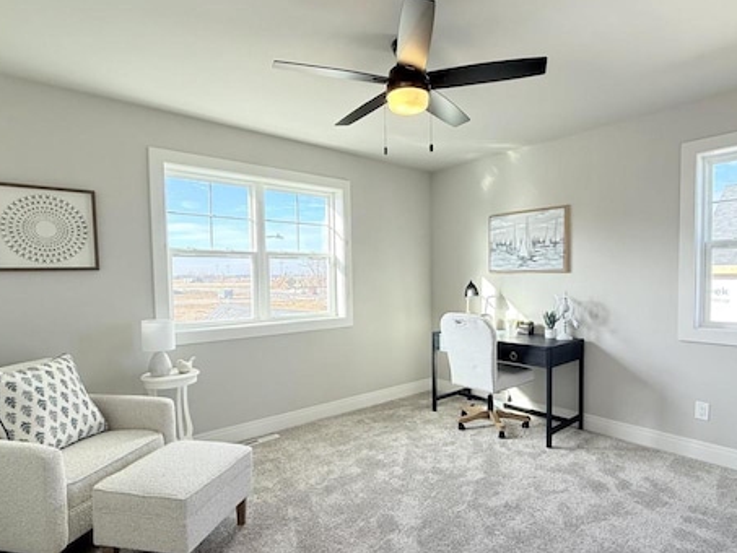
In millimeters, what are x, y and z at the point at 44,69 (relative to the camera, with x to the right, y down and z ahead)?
(-1739, -1113, 2594)

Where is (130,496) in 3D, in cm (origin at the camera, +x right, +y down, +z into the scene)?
(-96, 90, 186)

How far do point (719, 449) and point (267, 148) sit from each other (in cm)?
390

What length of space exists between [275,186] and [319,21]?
6.27ft

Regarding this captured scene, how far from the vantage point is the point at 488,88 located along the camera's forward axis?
2.74m

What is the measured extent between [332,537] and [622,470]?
6.22 ft

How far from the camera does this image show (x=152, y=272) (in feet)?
10.4

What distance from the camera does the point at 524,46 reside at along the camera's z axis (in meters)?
2.24

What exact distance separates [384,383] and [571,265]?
82.6 inches

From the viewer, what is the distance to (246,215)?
3711 mm

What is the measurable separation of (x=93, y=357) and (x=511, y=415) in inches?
122

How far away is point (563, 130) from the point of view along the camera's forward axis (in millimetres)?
3533

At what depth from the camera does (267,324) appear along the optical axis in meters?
3.72

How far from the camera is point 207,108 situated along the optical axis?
315cm

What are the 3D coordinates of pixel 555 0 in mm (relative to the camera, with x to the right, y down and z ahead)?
(781, -1138, 1883)

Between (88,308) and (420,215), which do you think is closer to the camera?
(88,308)

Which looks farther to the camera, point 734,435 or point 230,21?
point 734,435

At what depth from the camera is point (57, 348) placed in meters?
2.81

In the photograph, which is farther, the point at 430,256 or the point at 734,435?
the point at 430,256

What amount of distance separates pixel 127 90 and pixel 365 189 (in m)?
2.08

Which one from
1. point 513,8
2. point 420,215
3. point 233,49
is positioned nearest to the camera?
point 513,8

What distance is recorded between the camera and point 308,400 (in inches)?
155

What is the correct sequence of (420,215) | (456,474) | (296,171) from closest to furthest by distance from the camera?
(456,474) → (296,171) → (420,215)
